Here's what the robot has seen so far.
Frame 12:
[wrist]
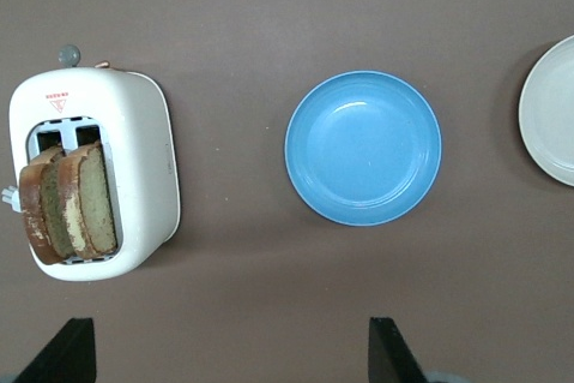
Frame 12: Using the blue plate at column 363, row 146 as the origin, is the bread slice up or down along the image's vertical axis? Down
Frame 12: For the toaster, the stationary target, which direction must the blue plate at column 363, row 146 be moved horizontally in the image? Left
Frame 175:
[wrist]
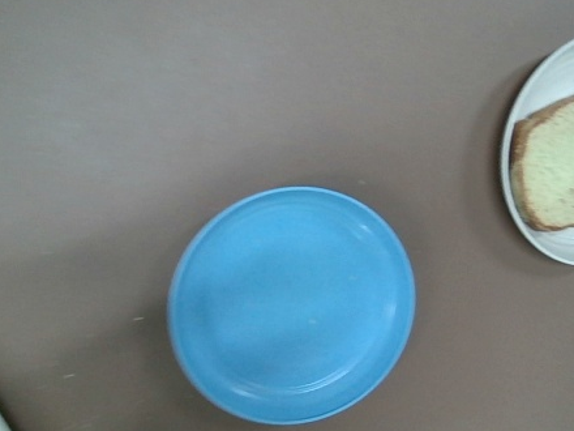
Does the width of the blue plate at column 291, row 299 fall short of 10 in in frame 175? Yes
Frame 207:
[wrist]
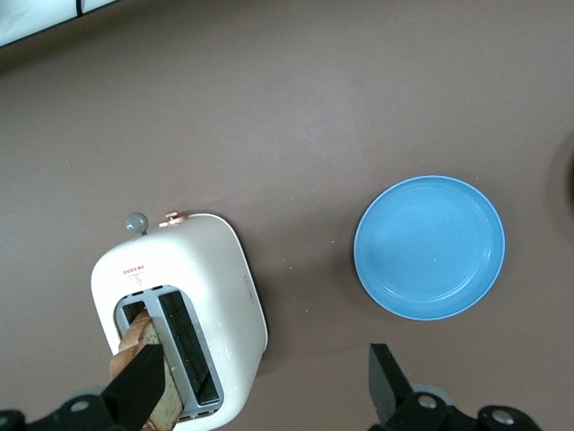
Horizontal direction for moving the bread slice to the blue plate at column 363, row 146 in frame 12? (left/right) Right
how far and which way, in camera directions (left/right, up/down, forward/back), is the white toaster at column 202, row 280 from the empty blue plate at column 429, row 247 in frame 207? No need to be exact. Left 11 in, then down 1 in, then back 5 in
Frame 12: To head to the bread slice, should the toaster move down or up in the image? Down
